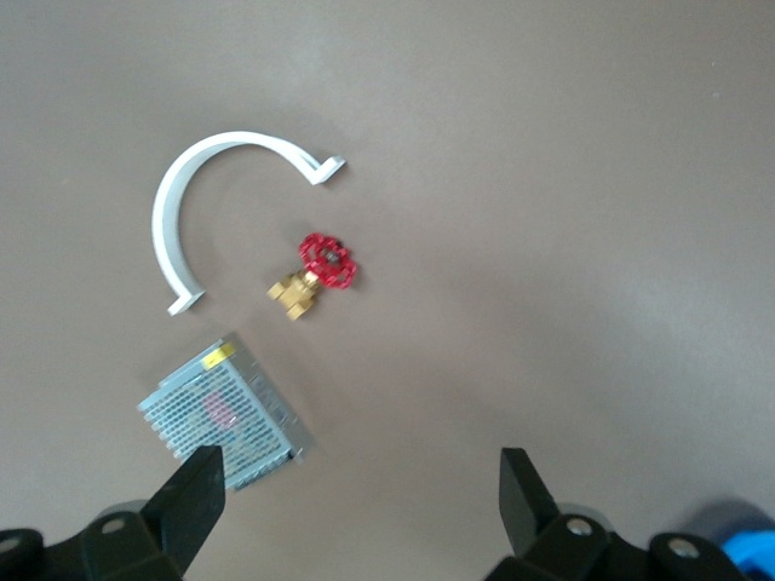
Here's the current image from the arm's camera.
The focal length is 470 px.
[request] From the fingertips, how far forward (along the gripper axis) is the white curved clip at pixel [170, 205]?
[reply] The white curved clip at pixel [170, 205] is 24.5 cm ahead.
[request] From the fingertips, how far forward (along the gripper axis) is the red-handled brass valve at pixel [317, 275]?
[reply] The red-handled brass valve at pixel [317, 275] is 20.4 cm ahead.
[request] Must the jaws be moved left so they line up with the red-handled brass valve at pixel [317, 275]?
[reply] Yes.
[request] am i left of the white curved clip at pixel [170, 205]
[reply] No.
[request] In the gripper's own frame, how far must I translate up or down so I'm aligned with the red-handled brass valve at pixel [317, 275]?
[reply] The TCP, moving up or down in the gripper's own frame to center on the red-handled brass valve at pixel [317, 275], needs to go 6.0 cm up.
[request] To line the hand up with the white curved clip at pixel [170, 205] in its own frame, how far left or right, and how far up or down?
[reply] In the tool frame, pointing the fingers straight at the white curved clip at pixel [170, 205] calls for a shift of 17.9 cm left and 11.8 cm up.
